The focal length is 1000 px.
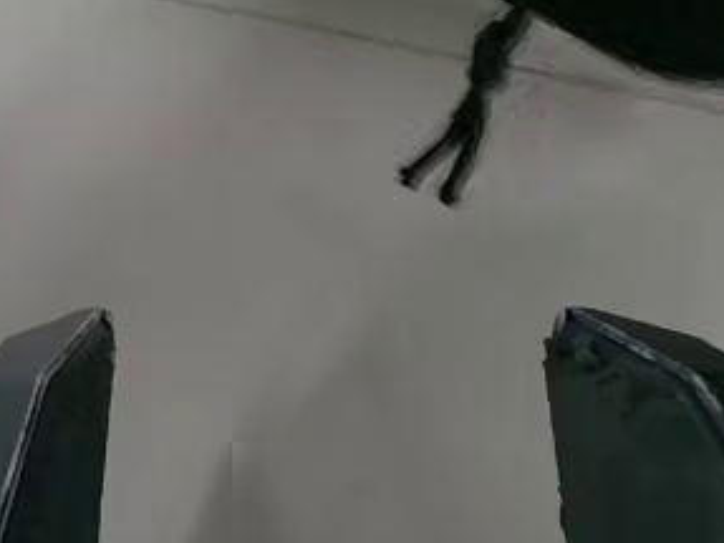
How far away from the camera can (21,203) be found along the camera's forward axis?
16.8 cm

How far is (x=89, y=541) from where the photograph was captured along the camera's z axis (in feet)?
0.305

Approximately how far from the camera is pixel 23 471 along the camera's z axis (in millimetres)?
66

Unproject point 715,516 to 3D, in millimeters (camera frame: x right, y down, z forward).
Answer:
(24, 17, 73)

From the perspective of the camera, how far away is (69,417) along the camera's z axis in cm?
8.2

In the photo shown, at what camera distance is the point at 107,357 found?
0.106m

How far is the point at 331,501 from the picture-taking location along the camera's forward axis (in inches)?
4.96

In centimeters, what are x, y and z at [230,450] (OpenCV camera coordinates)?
(-1.7, 2.4, 13.2)

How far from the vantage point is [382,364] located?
0.464 ft

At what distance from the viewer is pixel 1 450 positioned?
2.64 inches

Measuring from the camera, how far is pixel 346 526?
123 millimetres

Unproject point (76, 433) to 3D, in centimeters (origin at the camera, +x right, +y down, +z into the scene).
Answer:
(-2.5, 1.4, 8.5)
